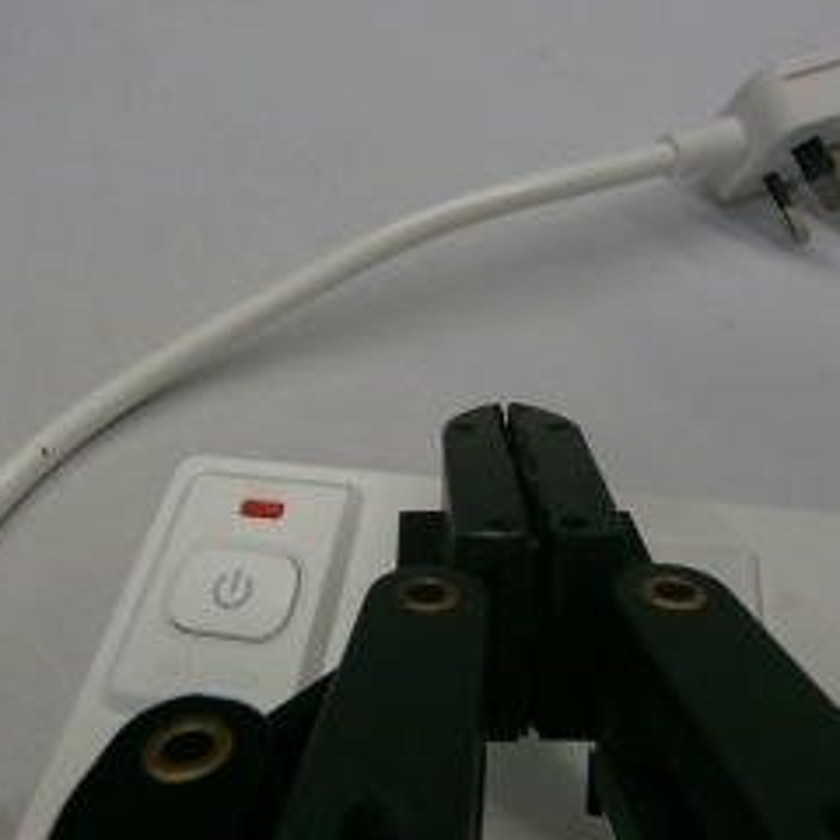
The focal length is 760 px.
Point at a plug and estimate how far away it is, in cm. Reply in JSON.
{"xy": [820, 96], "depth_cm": 16.2}
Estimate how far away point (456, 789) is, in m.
0.05
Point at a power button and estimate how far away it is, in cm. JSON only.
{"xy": [232, 600], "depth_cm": 10.6}
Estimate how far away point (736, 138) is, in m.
0.17
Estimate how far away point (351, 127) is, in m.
0.23
